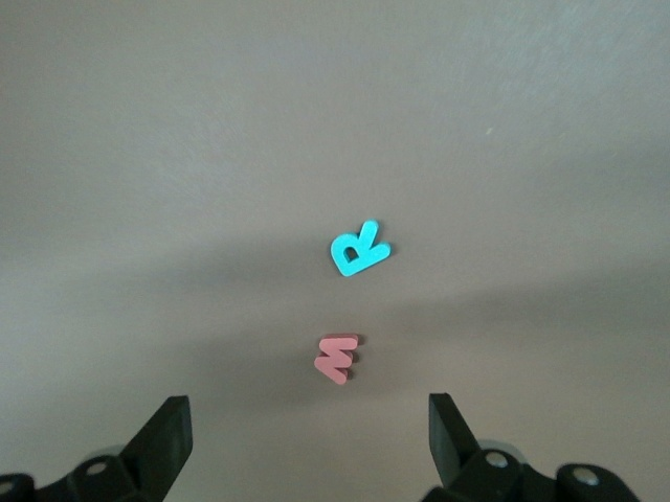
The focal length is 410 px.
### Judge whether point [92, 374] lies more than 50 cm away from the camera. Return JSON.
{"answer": false}

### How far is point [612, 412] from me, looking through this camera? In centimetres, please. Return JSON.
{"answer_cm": 25.9}

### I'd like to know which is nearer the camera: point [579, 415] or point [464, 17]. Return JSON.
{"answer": "point [464, 17]"}

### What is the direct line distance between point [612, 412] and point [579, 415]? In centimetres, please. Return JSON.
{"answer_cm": 2.0}

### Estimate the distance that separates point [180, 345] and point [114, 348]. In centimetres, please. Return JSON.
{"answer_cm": 5.5}

